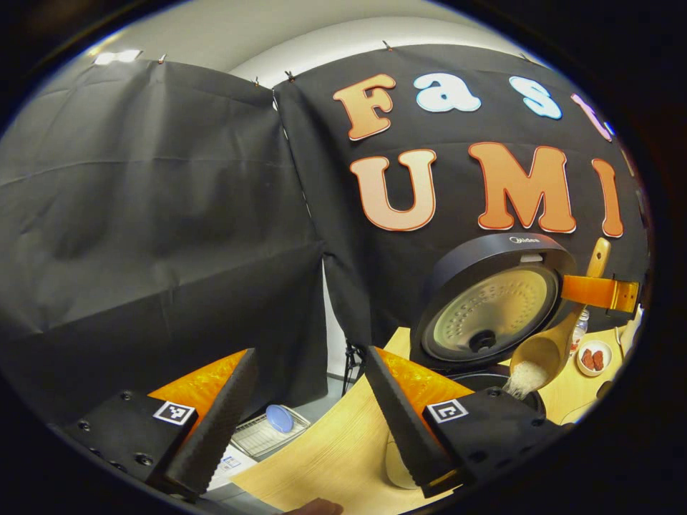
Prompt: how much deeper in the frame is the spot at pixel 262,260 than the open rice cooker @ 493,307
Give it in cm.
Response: 49.5

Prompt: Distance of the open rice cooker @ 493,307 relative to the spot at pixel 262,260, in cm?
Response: 68.8

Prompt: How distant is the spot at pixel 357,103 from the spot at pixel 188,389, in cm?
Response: 105.7

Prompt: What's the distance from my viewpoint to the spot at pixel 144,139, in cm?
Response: 35.3

